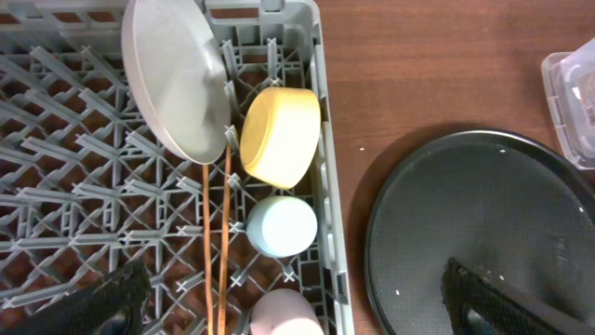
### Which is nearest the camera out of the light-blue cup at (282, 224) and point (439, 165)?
The light-blue cup at (282, 224) is closer.

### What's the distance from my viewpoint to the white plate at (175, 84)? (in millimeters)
The depth is 331 millimeters.

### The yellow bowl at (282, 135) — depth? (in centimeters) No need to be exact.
29 centimeters.

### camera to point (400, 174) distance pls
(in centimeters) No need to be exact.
Around 42 centimeters.

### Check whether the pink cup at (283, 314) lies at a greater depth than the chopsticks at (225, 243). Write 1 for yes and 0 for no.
0

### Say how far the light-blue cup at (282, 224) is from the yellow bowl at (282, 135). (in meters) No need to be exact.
Close to 0.09 meters.

